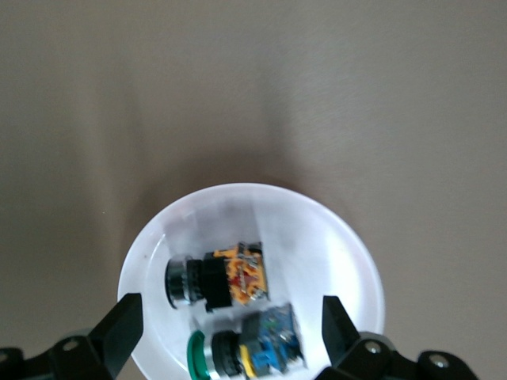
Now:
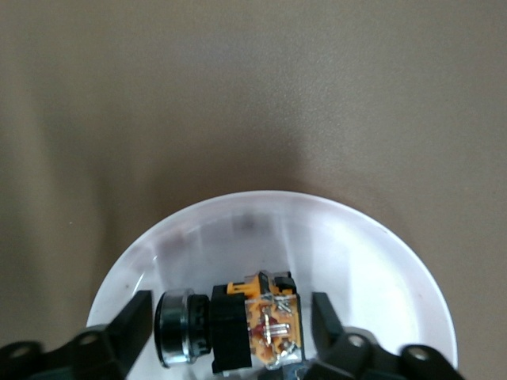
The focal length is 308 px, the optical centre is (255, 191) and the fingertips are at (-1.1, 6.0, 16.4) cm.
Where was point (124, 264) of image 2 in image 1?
[141, 240]
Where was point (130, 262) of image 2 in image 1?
[145, 239]
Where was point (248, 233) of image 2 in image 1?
[230, 214]
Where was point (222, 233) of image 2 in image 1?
[211, 214]
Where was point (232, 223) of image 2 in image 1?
[218, 208]
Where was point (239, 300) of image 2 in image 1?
[221, 260]
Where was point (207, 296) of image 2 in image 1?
[200, 259]
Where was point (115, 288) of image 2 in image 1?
[136, 258]
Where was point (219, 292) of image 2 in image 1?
[208, 256]
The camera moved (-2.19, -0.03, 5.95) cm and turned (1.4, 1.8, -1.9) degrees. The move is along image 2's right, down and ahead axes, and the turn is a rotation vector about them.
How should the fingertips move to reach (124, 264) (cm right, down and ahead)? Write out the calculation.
In image 1: (141, 240)
Lens distortion: small
Without the rotation = (141, 240) rotated by (-1.4, -1.8, 1.9) degrees = (128, 244)
Disparity in y = 244 − 264 = -20 px
Pixels from centre = 244 − 191 = 53 px
Depth = (focal length × move down − pixels from centre × move ahead) / disparity = (308 × (-0.03) − 53 × 5.95) / (-20) = (-9.24 − 315.35) / (-20) = -324.59 / (-20) = 16.2 cm
Right of the camera = (x − centre x) × depth / focal length = (124 − 255) × 16.2 / 308 = -6.9 cm
Down from the camera = (y − centre y) × depth / focal length = (264 − 191) × 16.2 / 308 = 3.8 cm
Offset = (right, down, depth) − fingertips = (-6.9, 3.8, 16.2) − (-1.1, 6.0, 16.4) = (-5.8, -2.2, -0.2) cm
Would the fingertips close on that exact spot? no
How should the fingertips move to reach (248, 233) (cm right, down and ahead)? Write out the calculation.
In image 1: (230, 214)
Lens distortion: small
Without the rotation = (230, 214) rotated by (-1.4, -1.8, 1.9) degrees = (219, 221)
Disparity in x = 219 − 248 = -29 px
Pixels from centre = 219 − 255 = -36 px
Depth = (focal length × move right − pixels from centre × move ahead) / disparity = (308 × (-2.19) − (-36) × 5.95) / (-29) = (-674.52 − (-214.2)) / (-29) = -460.32 / (-29) = 15.9 cm
Right of the camera = (x − centre x) × depth / focal length = (248 − 255) × 15.9 / 308 = -0.4 cm
Down from the camera = (y − centre y) × depth / focal length = (233 − 191) × 15.9 / 308 = 2.2 cm
Offset = (right, down, depth) − fingertips = (-0.4, 2.2, 15.9) − (-1.1, 6.0, 16.4) = (0.7, -3.8, -0.5) cm
Would the fingertips close on that exact spot? no
